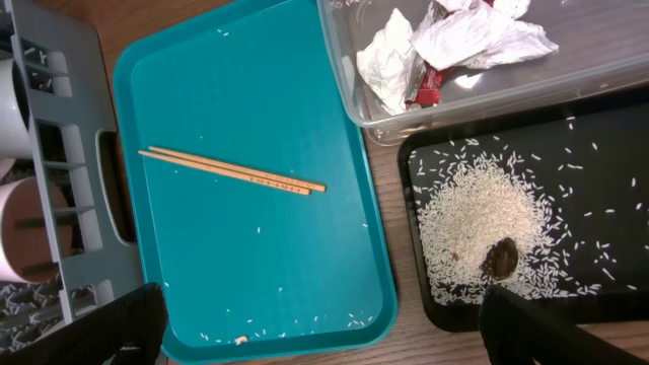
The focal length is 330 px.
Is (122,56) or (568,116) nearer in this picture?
(568,116)

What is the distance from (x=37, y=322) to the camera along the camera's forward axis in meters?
0.448

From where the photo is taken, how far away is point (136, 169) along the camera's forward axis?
0.426 m

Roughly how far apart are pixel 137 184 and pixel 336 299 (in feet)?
0.957

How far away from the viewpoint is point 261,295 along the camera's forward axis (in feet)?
1.266

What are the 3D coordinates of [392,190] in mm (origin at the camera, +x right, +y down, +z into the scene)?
(76, 10, 351)

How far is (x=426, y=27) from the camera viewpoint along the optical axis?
0.299m

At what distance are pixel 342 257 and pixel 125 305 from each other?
0.299 m

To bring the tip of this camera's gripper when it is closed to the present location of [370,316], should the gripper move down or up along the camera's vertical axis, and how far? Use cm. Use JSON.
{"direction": "down", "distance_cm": 11.1}

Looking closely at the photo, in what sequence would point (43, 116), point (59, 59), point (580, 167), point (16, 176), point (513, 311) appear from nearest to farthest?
point (513, 311) < point (580, 167) < point (43, 116) < point (59, 59) < point (16, 176)

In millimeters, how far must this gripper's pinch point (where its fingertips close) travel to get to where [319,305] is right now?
292

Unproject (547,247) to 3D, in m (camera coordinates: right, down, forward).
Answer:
(0.214, 0.064, 0.310)

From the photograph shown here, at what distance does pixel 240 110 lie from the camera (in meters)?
0.399

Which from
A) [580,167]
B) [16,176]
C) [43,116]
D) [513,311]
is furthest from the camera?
[16,176]

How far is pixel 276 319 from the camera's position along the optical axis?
0.380m

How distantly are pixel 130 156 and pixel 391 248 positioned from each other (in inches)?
13.70

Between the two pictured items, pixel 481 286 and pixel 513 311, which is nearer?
pixel 513 311

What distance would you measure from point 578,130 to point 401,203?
178mm

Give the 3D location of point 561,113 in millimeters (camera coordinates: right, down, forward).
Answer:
(227, -65, 309)

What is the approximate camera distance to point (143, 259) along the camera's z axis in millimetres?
415

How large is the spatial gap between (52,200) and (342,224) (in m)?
0.309

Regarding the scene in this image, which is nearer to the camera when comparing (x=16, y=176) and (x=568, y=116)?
(x=568, y=116)

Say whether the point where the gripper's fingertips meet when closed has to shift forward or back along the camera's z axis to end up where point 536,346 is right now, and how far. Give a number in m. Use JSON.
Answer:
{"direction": "back", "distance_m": 0.024}

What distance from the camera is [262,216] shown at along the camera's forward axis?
38.8 centimetres

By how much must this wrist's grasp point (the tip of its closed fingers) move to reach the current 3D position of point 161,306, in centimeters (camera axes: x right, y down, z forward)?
(-4.6, 0.2, 0.0)

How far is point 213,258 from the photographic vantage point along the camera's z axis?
403 millimetres
